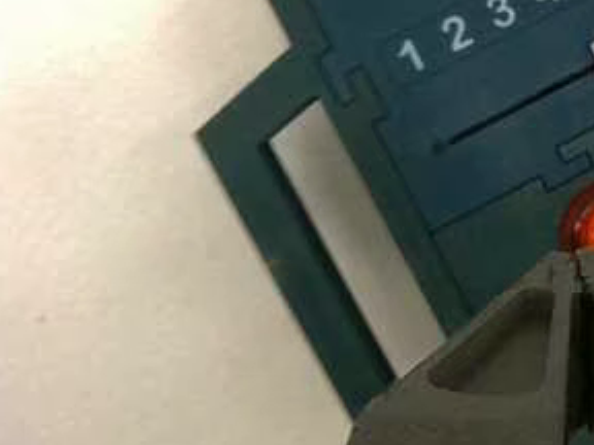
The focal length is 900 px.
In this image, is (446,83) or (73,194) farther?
(73,194)

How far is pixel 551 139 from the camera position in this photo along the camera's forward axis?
0.841ft

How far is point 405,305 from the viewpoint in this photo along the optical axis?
35.9cm

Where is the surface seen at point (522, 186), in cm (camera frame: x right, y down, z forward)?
(6.7, -1.0, 26.0)

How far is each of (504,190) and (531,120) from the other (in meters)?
0.022

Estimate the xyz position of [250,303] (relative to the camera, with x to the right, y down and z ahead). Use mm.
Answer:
(-16, 31, 366)

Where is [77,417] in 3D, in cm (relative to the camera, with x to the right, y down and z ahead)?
(-8.0, 7.3, 38.1)

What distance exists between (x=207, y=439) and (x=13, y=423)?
0.072m

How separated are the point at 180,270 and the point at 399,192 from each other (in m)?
0.129

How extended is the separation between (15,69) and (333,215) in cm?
13.0

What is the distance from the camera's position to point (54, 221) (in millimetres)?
370

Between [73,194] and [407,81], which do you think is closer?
[407,81]

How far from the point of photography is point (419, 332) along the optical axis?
14.18 inches

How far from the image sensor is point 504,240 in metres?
0.262

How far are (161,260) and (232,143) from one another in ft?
0.367

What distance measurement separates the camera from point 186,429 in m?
0.377

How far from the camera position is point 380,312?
1.183ft

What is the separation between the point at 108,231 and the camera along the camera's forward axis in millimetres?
368

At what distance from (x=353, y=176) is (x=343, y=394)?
0.105m

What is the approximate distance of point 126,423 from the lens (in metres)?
0.379
